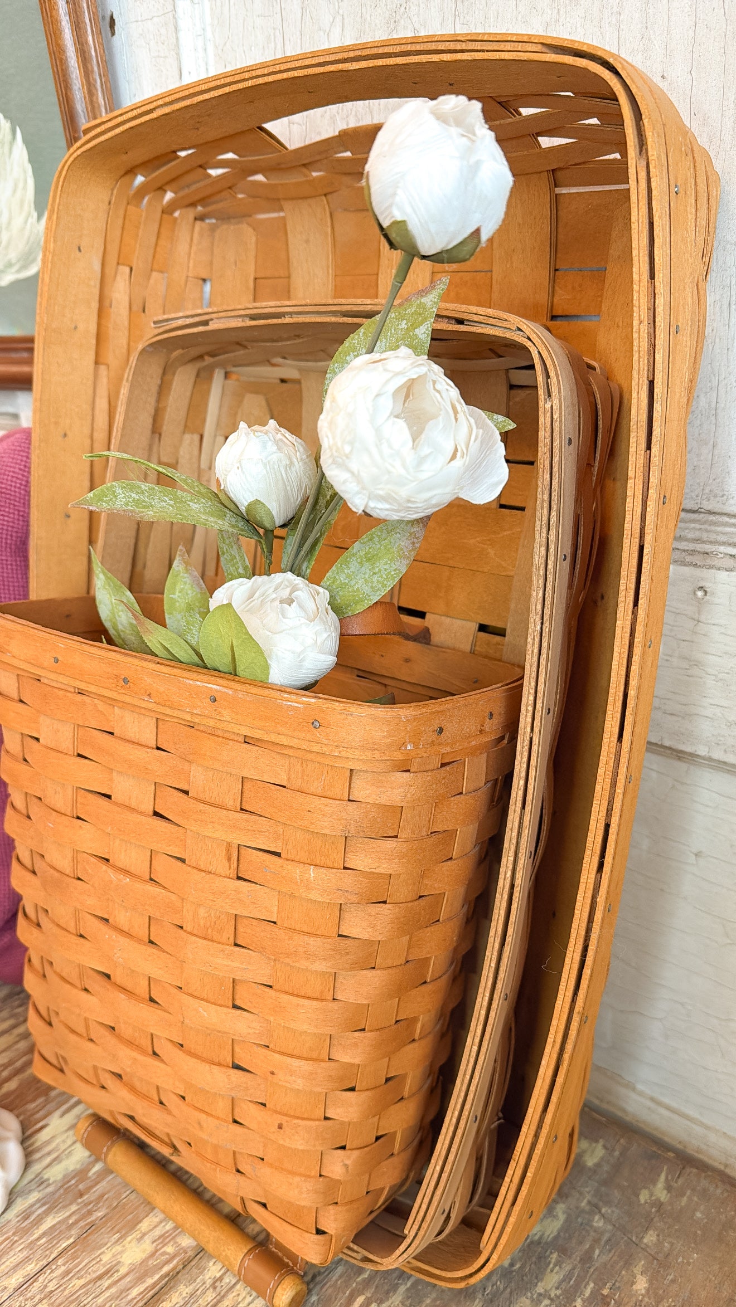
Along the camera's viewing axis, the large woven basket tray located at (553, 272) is 19 inches out.
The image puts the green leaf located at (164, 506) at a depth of 16 inches.
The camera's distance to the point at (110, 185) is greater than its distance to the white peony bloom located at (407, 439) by 9 inches.
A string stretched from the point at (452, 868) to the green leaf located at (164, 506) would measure 7 inches.
